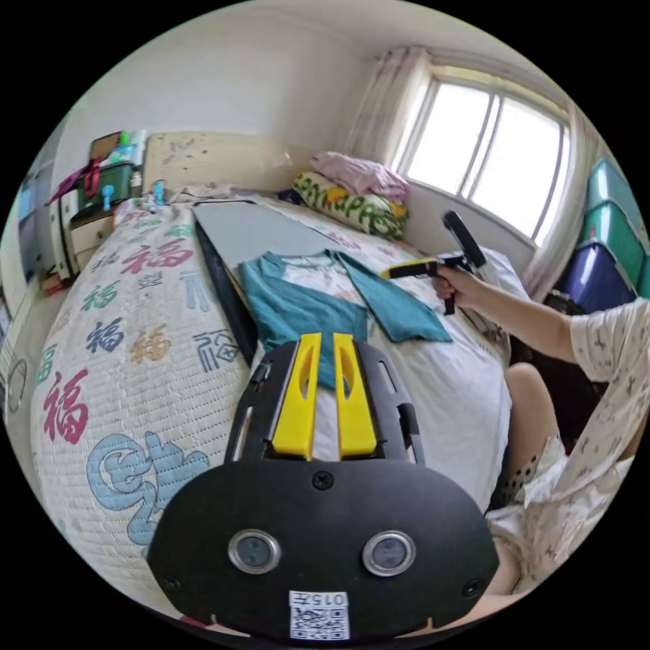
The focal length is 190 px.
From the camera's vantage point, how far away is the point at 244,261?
499mm

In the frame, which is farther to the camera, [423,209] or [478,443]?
[423,209]

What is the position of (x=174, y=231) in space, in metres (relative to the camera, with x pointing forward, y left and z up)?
(0.600, 0.671, 0.441)

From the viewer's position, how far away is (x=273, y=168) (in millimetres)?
1728

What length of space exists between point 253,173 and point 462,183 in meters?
2.29

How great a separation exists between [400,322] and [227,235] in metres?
0.70

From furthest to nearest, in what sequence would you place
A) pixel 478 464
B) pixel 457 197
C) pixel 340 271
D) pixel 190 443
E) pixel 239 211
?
pixel 457 197 > pixel 239 211 > pixel 340 271 > pixel 478 464 > pixel 190 443

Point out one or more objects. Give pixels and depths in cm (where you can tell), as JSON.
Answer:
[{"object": "bedside cabinet", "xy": [88, 229]}, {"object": "grey board", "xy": [257, 229], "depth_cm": 74.9}, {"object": "white short-sleeve shirt", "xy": [317, 274], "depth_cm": 54.4}, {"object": "window", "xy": [494, 162]}, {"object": "patterned quilt", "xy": [136, 325]}]

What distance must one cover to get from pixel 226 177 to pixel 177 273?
6.607ft

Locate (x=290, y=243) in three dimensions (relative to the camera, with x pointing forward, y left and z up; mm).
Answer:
(692, 149, 351)

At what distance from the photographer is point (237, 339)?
313 millimetres

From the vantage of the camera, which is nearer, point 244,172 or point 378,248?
point 378,248

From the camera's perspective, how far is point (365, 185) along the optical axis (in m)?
1.32

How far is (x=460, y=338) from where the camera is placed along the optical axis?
0.53 m

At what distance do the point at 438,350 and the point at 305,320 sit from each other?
13.17 inches

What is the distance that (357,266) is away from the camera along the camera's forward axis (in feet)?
2.13

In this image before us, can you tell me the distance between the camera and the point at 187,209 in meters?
0.90

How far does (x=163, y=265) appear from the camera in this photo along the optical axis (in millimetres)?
414
